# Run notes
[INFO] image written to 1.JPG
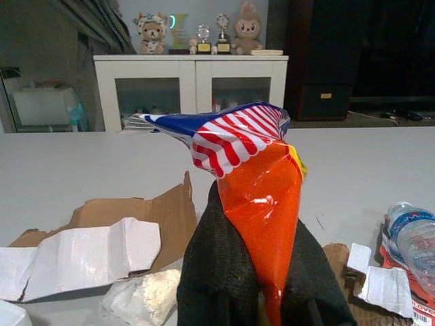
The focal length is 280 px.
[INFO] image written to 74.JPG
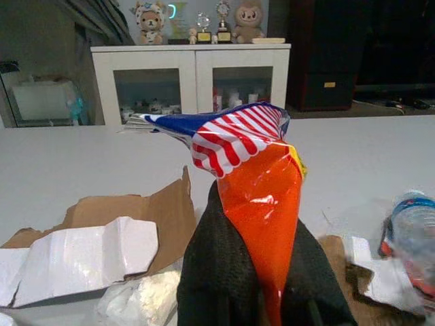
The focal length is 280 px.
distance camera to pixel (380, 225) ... 12.6 inches.
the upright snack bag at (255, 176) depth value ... 2.7 inches.
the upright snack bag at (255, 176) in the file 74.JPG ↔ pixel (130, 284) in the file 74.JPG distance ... 8.2 inches.
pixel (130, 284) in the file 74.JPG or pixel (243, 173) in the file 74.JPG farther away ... Pixel (130, 284) in the file 74.JPG.
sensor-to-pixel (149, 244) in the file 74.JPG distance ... 10.2 inches.
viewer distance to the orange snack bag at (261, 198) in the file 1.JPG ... 2.6 inches.
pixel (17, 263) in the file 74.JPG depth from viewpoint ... 9.9 inches.
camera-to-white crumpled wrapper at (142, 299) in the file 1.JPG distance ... 9.0 inches.
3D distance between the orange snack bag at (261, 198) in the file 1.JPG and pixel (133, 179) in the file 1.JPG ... 16.8 inches.
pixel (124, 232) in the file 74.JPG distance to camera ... 10.3 inches.
